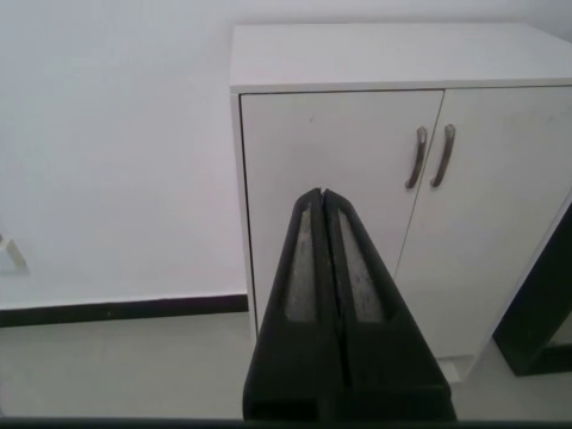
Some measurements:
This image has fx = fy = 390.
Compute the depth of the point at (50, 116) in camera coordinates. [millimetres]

770 millimetres.

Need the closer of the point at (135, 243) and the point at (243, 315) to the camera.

The point at (135, 243).

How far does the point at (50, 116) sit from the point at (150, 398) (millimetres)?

718 millimetres.

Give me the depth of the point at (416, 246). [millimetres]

673 millimetres.

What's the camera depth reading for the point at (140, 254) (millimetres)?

1014 millimetres.

